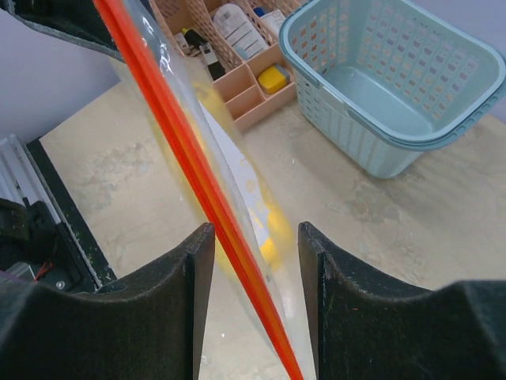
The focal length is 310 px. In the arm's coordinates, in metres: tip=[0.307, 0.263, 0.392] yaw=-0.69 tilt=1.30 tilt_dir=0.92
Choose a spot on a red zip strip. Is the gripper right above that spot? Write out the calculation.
Red zip strip: at (183, 150)
Spot straight below the gripper: (290, 296)
Error right in the picture ≈ -0.027 m
Error up in the picture ≈ 0.025 m
Picture right, in the arm's axes = (cos(yaw), sin(yaw)) = (cos(-0.69), sin(-0.69)) = (0.771, -0.637)
Picture up, in the arm's axes = (-sin(yaw), cos(yaw)) = (0.637, 0.771)
Move = error right × picture right + error up × picture up = -0.027 × (0.771, -0.637) + 0.025 × (0.637, 0.771) = (-0.005, 0.036) m
Goal = tip + move = (0.307, 0.263) + (-0.005, 0.036) = (0.302, 0.299) m
Distance to move = √((-0.005)² + 0.036²) = 0.036 m
Lined up (within 0.02 m)? 0.036 ≥ 0.02, so no
